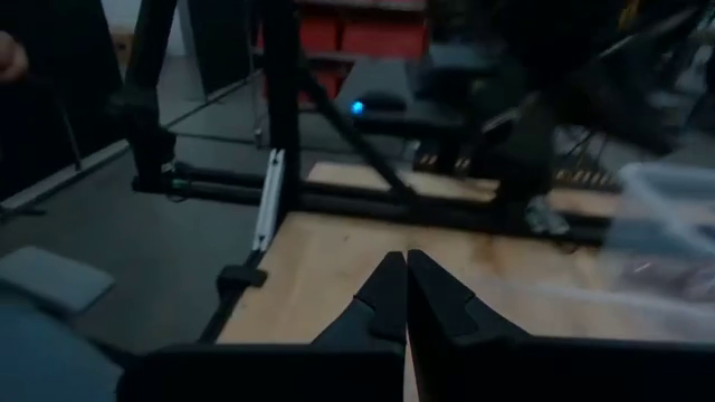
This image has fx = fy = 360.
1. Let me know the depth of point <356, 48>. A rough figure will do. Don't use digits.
Two hundred forty-eight centimetres.
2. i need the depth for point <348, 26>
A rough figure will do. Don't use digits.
Two hundred forty-one centimetres.
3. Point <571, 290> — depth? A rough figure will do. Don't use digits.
Forty-nine centimetres.
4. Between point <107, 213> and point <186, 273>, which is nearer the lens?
Point <186, 273>.
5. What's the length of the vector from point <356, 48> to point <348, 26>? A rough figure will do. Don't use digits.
Fifteen centimetres.
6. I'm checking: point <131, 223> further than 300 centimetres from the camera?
No.
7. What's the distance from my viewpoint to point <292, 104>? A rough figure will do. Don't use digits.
Fifty-two centimetres.
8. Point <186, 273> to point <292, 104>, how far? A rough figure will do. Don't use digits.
One hundred thirty-two centimetres.
